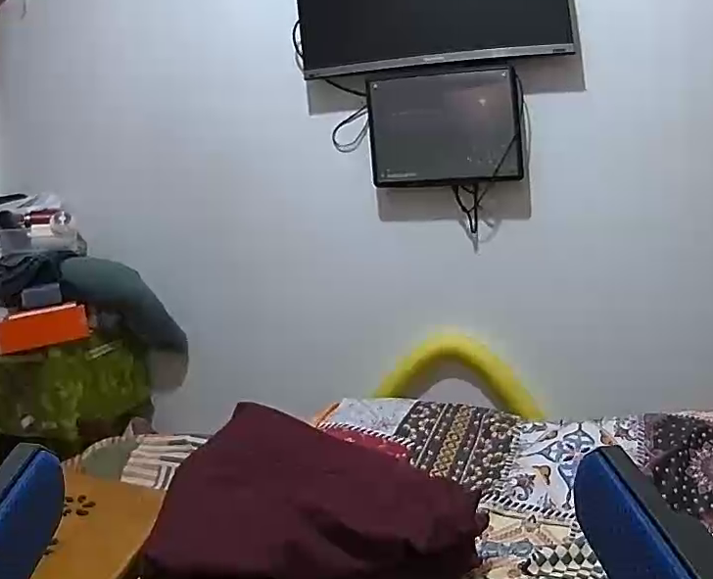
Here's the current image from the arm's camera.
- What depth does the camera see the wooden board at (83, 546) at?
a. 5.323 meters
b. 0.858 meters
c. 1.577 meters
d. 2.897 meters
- b
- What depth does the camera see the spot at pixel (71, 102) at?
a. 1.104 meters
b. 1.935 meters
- b
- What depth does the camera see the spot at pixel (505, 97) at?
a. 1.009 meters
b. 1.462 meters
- b
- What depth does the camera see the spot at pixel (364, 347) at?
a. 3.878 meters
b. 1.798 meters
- b
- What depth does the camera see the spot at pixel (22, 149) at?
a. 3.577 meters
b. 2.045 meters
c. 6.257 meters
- b
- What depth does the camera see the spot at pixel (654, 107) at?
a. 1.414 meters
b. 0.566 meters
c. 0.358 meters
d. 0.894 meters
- a
